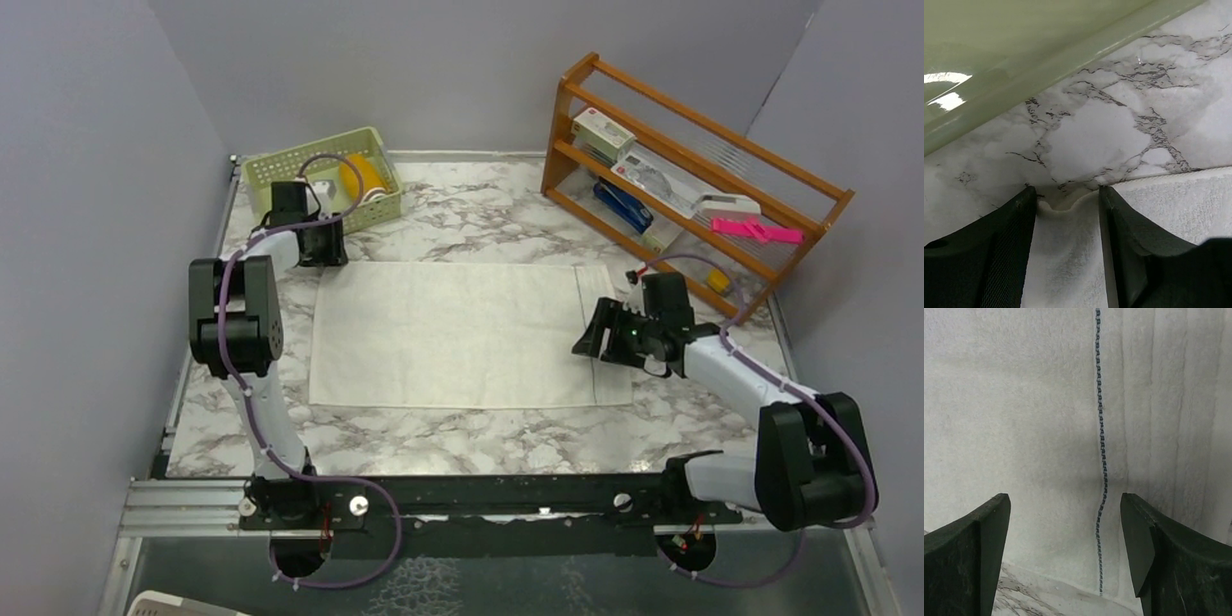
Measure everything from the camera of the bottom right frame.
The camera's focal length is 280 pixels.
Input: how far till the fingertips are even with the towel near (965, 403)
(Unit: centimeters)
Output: 8.2 centimeters
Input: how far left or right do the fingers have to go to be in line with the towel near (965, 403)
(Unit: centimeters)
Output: Left 7.5 centimeters
